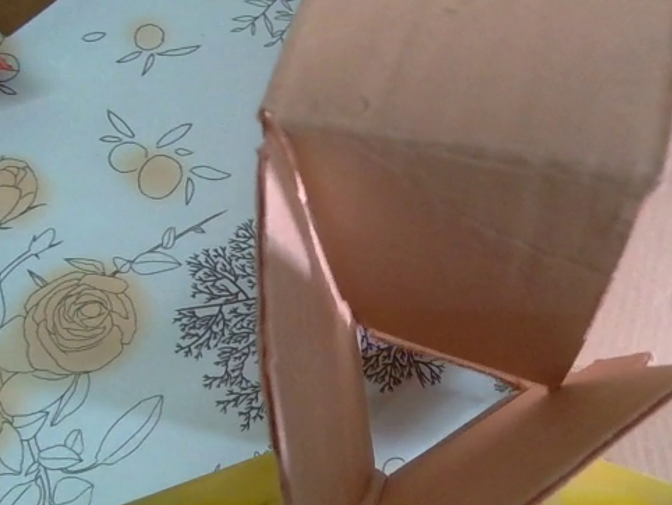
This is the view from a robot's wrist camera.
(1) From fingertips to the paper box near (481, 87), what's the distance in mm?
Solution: 67
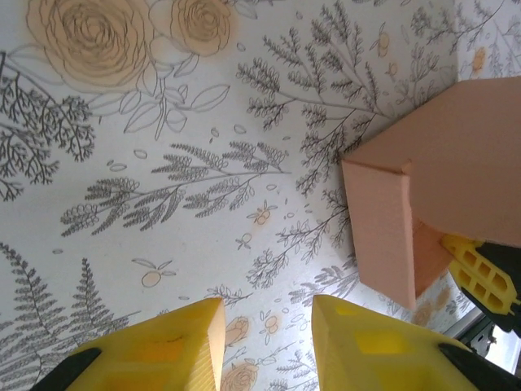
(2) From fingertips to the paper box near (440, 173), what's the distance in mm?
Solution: 109
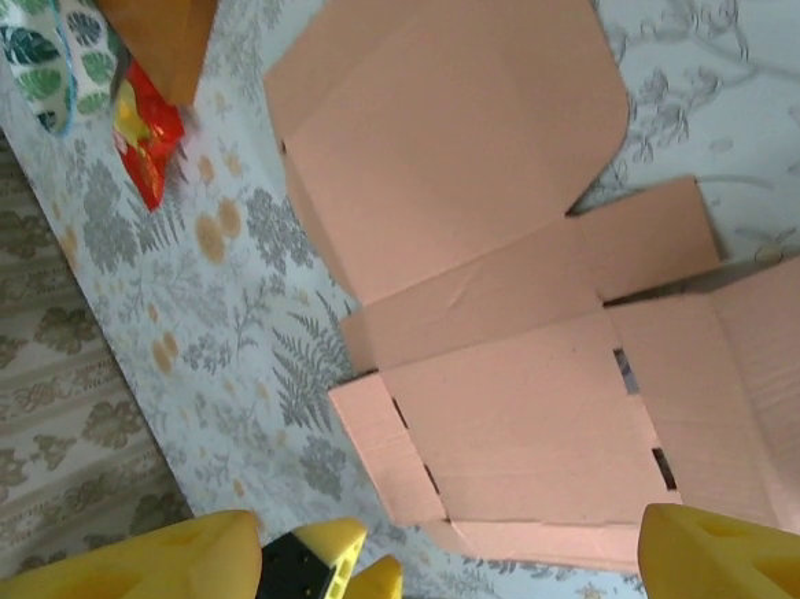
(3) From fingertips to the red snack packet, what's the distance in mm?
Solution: 389
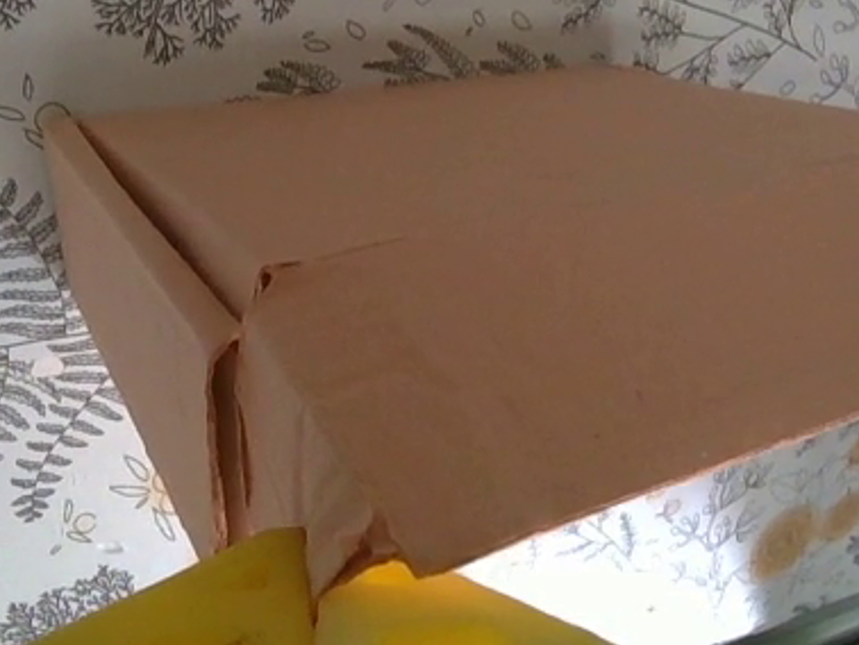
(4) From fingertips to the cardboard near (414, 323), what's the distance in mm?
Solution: 29
